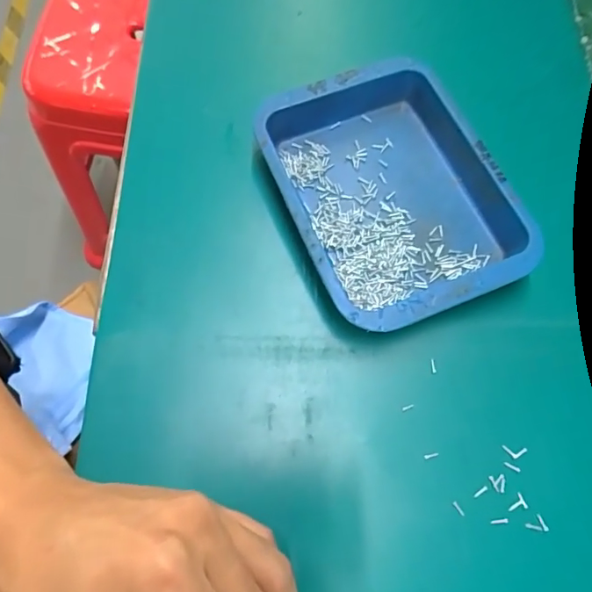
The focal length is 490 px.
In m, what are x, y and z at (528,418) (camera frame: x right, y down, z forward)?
(0.121, 0.064, 0.257)

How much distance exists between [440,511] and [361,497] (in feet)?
0.127

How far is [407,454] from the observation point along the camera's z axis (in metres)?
0.249

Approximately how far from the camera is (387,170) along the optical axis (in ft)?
0.992

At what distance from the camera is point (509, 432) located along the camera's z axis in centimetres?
25.4

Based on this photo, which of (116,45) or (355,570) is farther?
(116,45)

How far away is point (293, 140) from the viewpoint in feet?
1.018

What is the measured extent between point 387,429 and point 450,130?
187mm

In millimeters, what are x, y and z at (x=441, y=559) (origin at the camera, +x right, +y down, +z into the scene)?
(69, 125, 234)

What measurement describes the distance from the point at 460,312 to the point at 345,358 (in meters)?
0.070

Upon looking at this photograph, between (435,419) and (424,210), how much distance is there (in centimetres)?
12.1

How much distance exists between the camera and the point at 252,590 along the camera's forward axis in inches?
7.46

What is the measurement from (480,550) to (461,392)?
0.075 m

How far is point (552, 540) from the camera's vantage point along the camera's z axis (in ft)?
0.777

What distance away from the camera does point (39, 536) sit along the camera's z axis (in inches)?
7.09

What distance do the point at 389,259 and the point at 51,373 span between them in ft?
0.939

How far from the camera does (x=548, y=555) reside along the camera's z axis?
235 mm

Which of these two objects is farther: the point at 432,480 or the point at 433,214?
the point at 433,214

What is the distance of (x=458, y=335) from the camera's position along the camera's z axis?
10.59 inches

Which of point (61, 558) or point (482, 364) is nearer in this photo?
point (61, 558)

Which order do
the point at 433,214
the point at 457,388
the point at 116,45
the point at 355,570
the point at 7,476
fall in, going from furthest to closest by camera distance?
the point at 116,45
the point at 433,214
the point at 457,388
the point at 355,570
the point at 7,476

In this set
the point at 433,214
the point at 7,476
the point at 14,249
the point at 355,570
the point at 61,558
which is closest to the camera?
the point at 61,558

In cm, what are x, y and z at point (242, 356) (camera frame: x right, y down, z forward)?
(-2.9, 3.2, 26.6)
